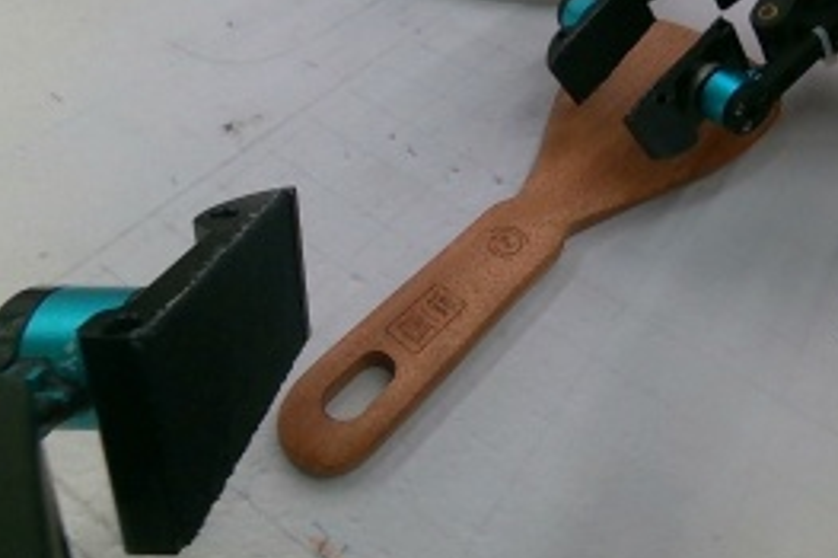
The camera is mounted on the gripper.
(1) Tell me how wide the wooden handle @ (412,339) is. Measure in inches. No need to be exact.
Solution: 1 in
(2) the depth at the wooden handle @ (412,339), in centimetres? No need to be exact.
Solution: 17 cm
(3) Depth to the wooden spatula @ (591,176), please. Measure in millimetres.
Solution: 224 mm
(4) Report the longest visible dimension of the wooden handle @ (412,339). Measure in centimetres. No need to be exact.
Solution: 10 cm
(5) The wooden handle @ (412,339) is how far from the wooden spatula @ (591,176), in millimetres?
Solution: 83 mm
